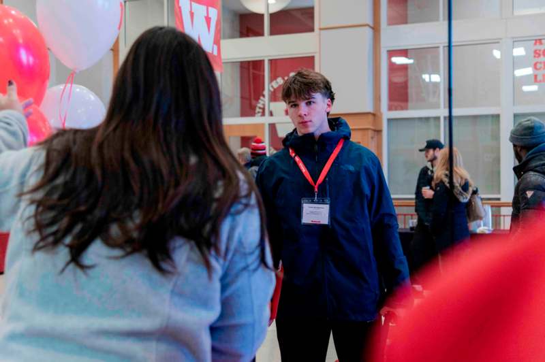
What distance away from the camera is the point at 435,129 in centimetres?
1069

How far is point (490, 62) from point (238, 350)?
33.4ft

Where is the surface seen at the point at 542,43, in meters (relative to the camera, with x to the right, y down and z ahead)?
(4.40, -2.25, 10.05)

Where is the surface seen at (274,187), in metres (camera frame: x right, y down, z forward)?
(0.01, 0.03, 2.54)

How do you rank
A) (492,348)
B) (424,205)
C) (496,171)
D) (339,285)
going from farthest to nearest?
(496,171), (424,205), (339,285), (492,348)

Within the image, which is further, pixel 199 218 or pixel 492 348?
pixel 199 218

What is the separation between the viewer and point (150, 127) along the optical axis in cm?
110

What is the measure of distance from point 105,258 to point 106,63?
11.5 m

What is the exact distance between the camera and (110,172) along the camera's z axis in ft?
3.49

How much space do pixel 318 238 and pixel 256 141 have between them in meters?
3.58

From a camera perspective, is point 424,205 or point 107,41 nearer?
point 107,41

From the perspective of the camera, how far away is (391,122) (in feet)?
35.7

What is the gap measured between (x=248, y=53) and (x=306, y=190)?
936cm

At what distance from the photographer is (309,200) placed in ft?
7.95

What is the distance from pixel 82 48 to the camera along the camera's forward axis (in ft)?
13.6

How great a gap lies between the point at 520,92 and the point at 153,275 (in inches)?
402

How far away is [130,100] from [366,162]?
149 centimetres

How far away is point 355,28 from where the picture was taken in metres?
10.6

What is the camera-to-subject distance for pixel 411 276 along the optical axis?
6.41 m

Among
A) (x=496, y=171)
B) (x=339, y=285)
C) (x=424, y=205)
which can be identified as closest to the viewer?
(x=339, y=285)

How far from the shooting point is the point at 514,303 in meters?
0.68

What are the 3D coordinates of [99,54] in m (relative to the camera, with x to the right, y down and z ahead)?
(-1.22, -0.89, 4.35)

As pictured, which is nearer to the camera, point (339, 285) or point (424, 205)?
point (339, 285)
